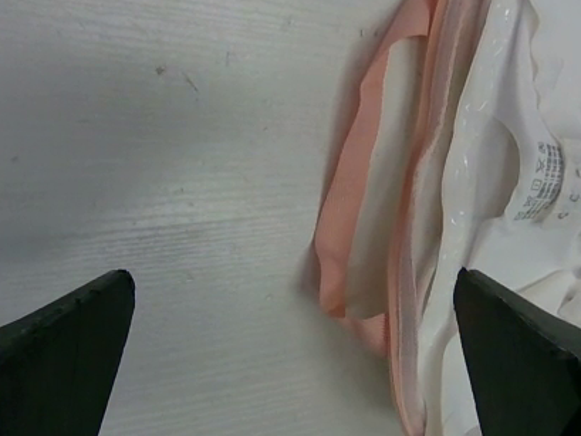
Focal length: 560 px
the bag @ (550,121) to the spot at (546,121) straight line (cm): 0.4
further back: the spot at (26,360) or the bag @ (550,121): bag @ (550,121)
direct distance the spot at (539,164)–the spot at (406,188) (cm): 6.5
lens-to-spot at (188,229) distance (cm): 21.6
direct distance the spot at (188,229)–the spot at (460,416) (cm): 15.4
